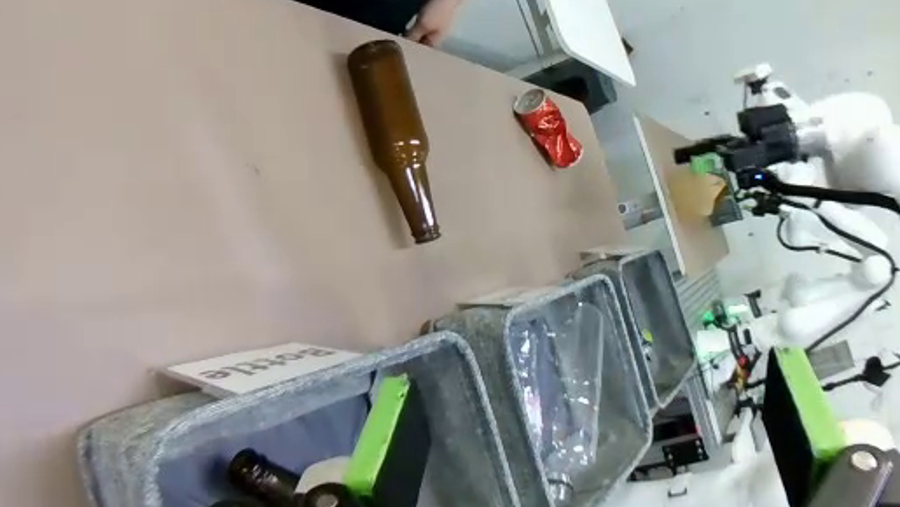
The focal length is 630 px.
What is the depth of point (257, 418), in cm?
36.8
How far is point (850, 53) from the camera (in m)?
3.343
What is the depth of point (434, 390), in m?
0.473
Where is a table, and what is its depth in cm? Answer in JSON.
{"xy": [119, 111], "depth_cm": 34.7}
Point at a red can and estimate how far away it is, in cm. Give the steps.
Pixel: (547, 128)
Opposite edges: (522, 93), (572, 163)
Span in pixels = sqrt((572 - 522)**2 + (163 - 93)**2) = 86 px
True span ~ 12.9 cm
Distance = focal length * true span / span in pixels = 630 * 12.9 / 86 = 94.5 cm
